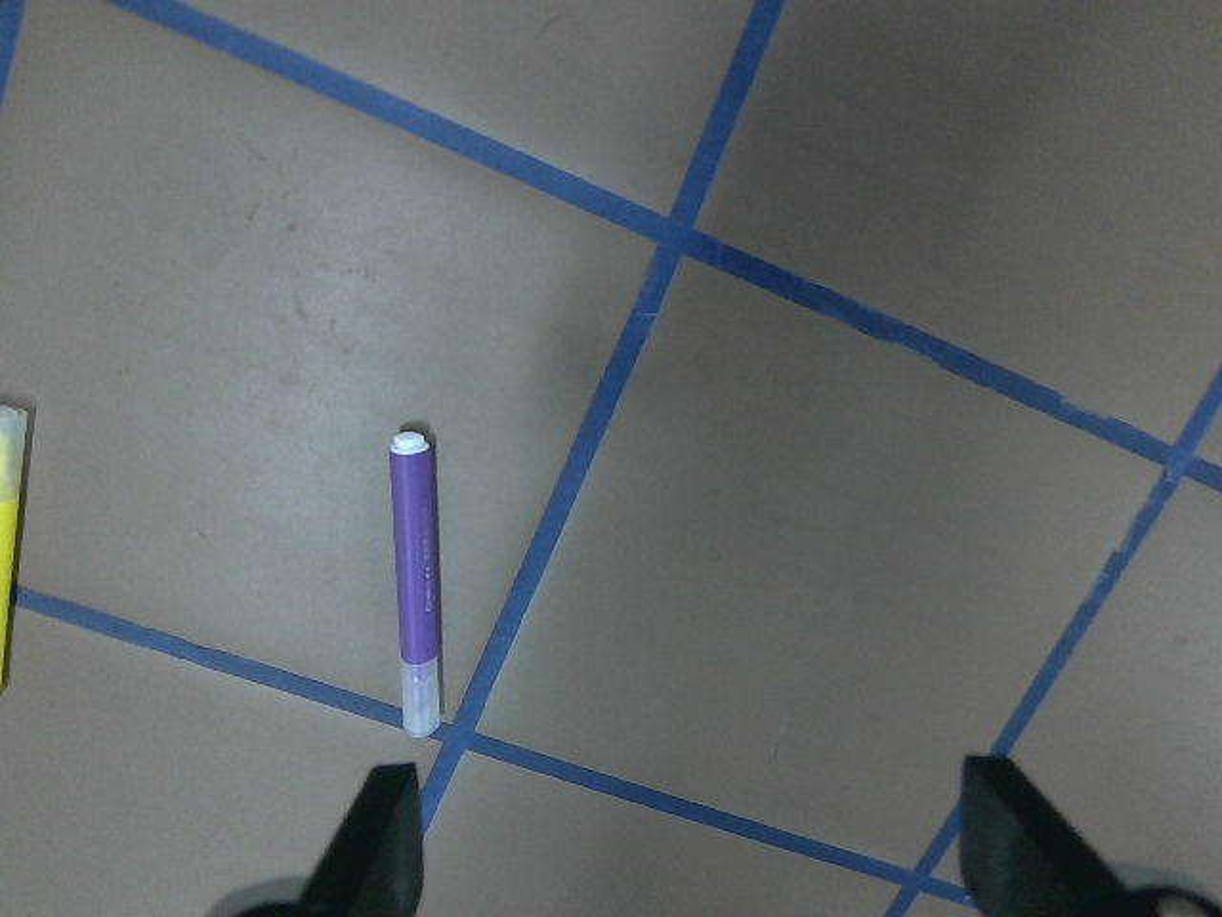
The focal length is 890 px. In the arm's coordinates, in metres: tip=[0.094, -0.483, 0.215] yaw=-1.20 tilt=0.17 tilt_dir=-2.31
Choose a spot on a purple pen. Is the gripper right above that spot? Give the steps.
Purple pen: pixel (413, 486)
Spot straight below the gripper: (610, 468)
Gap right in the picture ≈ -0.079 m
Gap up in the picture ≈ -0.001 m
Picture right, in the arm's axes = (cos(yaw), sin(yaw)) = (cos(-1.20), sin(-1.20)) = (0.362, -0.932)
Picture up, in the arm's axes = (-sin(yaw), cos(yaw)) = (0.932, 0.362)
Move = gap right × picture right + gap up × picture up = -0.079 × (0.362, -0.932) + (-0.001) × (0.932, 0.362) = (-0.030, 0.073) m
Goal = tip + move = (0.094, -0.483) + (-0.030, 0.073) = (0.064, -0.410) m
Length of the move = √((-0.030)² + 0.073²) = 0.079 m
Lined up (within 0.02 m)? 0.079 ≥ 0.02, so no
